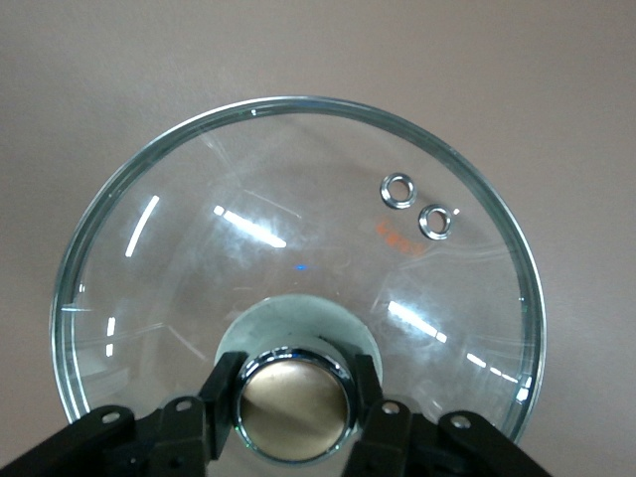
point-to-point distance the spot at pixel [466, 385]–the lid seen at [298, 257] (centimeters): 12.1
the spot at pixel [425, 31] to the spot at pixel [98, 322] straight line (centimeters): 28.0
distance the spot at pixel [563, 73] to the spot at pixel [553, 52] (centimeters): 1.7
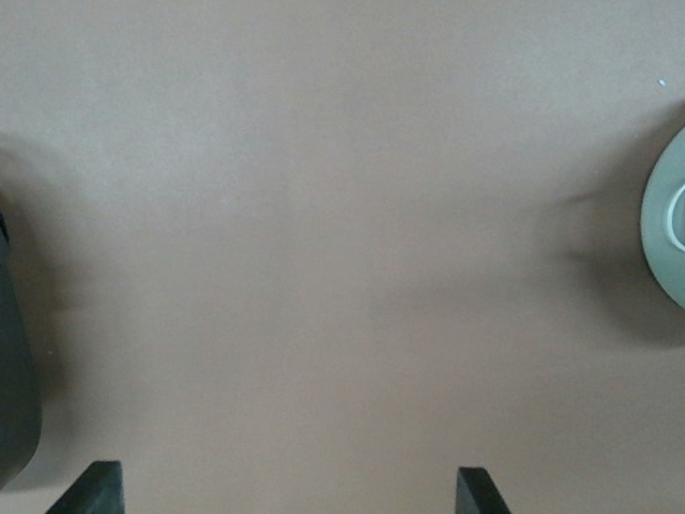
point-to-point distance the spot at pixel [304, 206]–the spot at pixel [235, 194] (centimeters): 7.5
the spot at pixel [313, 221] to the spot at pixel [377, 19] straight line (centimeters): 21.4
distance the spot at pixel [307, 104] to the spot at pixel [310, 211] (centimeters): 11.1
